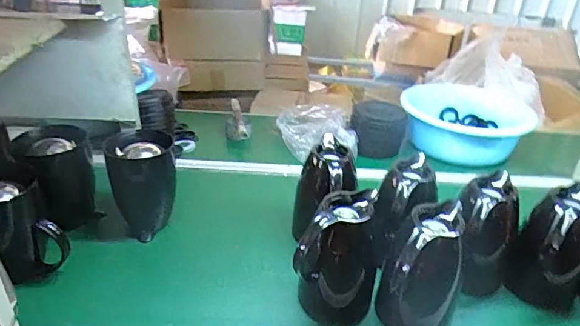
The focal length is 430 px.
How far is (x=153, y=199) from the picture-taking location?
0.89 metres

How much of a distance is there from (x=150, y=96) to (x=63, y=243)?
500 mm

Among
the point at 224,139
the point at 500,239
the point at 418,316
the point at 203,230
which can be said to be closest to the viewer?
the point at 418,316

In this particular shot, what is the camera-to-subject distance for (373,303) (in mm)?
712

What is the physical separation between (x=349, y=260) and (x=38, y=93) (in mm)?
787

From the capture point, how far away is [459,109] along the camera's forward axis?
140.7cm

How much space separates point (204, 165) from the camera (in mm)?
1129

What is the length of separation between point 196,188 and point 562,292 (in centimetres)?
81.4

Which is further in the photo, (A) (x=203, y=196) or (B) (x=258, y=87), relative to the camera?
(B) (x=258, y=87)

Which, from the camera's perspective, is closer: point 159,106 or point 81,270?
point 81,270

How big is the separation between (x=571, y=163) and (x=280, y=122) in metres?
0.84

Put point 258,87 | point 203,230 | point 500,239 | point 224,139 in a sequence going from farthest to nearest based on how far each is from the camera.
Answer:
point 258,87 > point 224,139 > point 203,230 > point 500,239

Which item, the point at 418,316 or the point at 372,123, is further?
the point at 372,123

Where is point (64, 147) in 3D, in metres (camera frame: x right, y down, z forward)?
(-0.432, -0.030, 0.826)

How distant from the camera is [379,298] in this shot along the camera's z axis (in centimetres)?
71.1

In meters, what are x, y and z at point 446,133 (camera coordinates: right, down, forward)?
(0.440, -0.084, 1.195)

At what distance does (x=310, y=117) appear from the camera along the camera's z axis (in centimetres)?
130.2

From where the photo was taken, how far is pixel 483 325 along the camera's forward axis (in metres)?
0.73

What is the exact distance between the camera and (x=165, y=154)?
79.0cm

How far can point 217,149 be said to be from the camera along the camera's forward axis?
1.23 metres

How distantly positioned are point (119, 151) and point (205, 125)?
48.9cm

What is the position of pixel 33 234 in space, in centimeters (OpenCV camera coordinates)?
(-43.6, 12.2, 73.1)
